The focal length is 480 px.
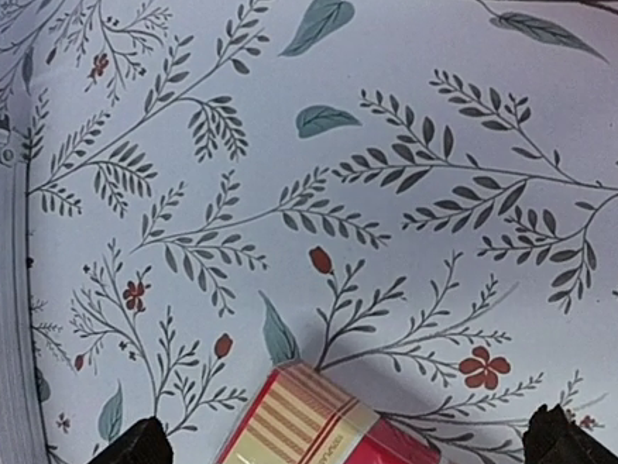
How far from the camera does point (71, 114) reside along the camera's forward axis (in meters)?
0.22

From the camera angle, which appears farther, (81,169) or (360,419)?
(81,169)

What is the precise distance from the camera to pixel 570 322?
5.06 inches

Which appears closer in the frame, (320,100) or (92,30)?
(320,100)

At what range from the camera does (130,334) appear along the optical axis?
0.629ft

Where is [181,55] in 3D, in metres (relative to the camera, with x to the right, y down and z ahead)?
(-0.056, -0.075, 0.192)

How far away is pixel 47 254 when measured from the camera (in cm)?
21.7

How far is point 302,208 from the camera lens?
0.17m

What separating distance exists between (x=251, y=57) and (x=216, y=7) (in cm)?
3.3

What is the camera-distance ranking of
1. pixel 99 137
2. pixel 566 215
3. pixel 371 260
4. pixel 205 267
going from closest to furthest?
pixel 566 215 → pixel 371 260 → pixel 205 267 → pixel 99 137

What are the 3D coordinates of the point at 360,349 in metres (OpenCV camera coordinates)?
(0.016, 0.038, 0.154)

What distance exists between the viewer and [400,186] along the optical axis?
152 mm

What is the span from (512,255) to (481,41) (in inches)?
2.81

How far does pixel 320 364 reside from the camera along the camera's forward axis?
0.520ft

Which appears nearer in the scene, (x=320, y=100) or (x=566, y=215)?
(x=566, y=215)

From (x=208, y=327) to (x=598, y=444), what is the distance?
0.14 metres

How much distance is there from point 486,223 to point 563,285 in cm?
3.1

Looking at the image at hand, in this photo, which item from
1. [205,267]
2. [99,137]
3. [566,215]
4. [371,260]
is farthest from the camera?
[99,137]

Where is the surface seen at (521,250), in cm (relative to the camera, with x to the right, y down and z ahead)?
(6.4, 0.6, 13.6)

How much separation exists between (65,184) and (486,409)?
0.21m

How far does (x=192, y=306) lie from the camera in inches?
7.08

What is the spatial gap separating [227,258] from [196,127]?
0.177 ft

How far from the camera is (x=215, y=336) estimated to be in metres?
0.17
